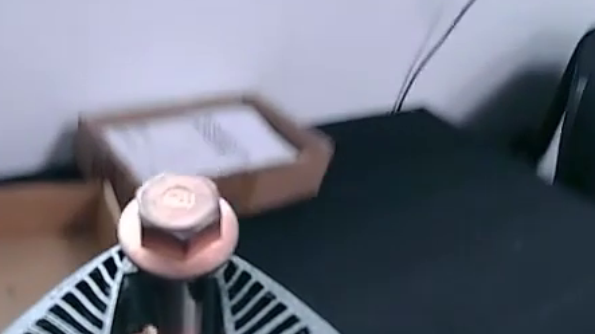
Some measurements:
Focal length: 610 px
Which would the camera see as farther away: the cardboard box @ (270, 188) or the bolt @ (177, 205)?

The cardboard box.

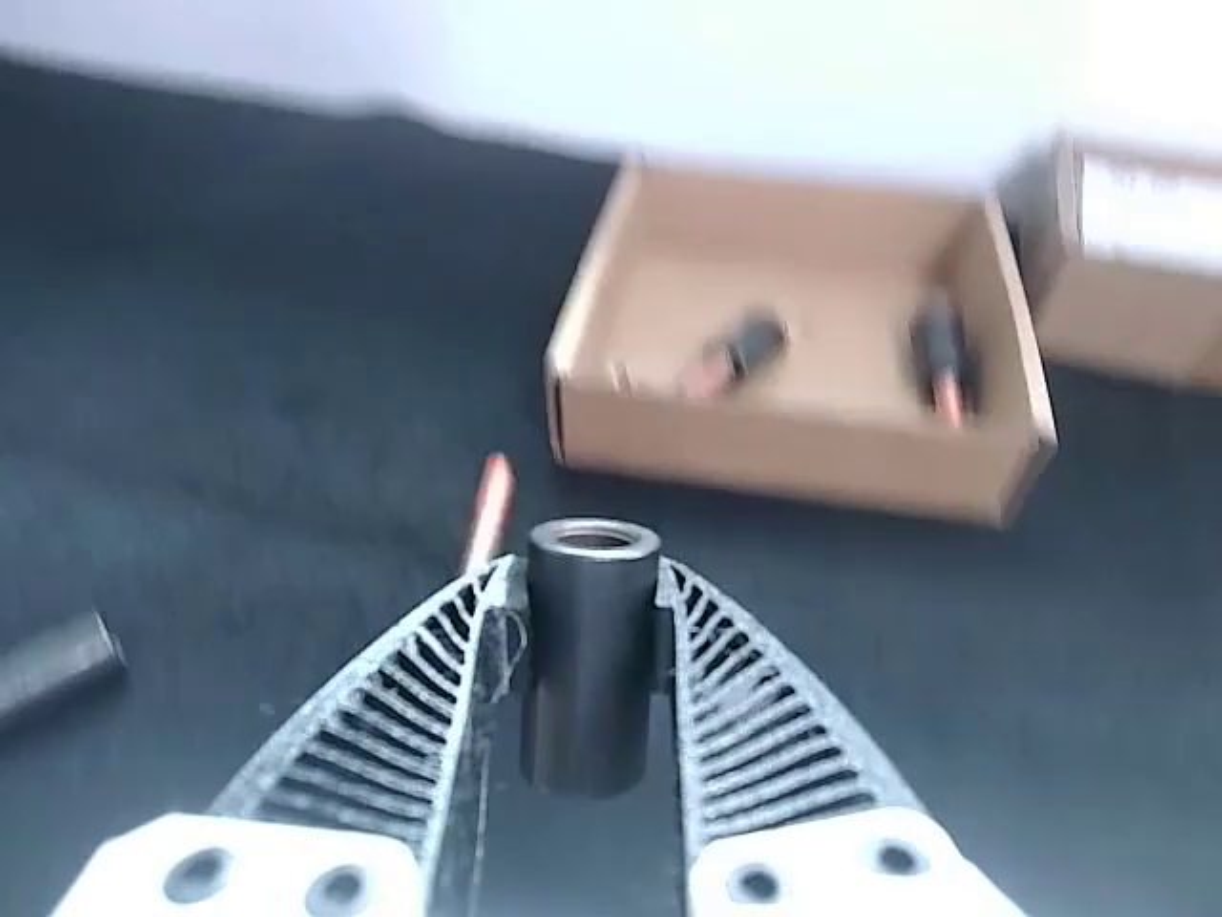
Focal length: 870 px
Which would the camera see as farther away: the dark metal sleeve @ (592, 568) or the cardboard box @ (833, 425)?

The cardboard box.

